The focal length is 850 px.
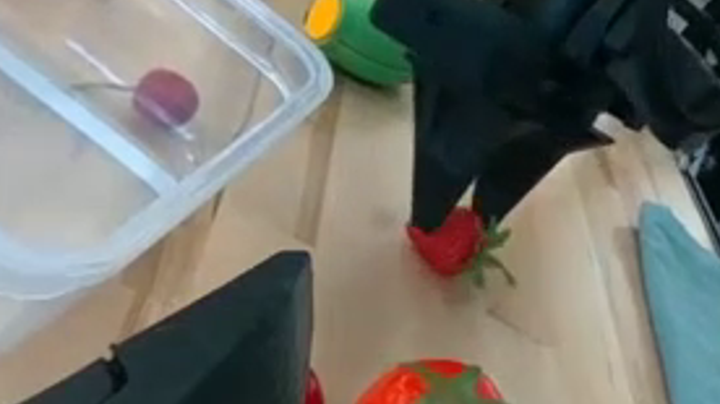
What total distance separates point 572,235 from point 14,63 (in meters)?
0.321

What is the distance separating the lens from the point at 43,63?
13.92 inches

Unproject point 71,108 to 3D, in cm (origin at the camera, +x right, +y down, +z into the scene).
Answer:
(-11.3, -3.8, 34.5)

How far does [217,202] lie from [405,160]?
13.9 centimetres

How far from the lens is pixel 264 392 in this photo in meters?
0.088

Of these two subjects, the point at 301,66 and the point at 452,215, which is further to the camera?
the point at 452,215

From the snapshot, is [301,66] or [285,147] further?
[285,147]

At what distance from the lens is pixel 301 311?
10.0 cm

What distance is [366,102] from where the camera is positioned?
1.593 ft

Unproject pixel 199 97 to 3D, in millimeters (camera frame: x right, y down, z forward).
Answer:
(-72, -49, 396)

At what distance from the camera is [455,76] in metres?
0.311

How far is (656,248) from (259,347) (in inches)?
19.52

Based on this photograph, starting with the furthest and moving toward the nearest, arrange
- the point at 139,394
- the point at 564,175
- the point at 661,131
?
1. the point at 564,175
2. the point at 661,131
3. the point at 139,394

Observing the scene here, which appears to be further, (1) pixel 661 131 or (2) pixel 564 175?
(2) pixel 564 175

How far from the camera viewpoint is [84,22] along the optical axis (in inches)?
15.29

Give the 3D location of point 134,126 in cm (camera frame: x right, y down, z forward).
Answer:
(-9.2, -3.2, 35.8)

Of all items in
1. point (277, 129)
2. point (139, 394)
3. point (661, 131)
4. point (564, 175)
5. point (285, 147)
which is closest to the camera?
point (139, 394)

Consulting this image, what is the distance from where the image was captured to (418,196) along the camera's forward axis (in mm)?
375

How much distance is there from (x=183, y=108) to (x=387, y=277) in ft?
0.384

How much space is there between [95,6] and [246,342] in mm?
354

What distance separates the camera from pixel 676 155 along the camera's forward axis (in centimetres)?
73.1

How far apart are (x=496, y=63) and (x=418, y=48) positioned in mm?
30

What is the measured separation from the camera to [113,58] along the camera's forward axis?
38.2 centimetres
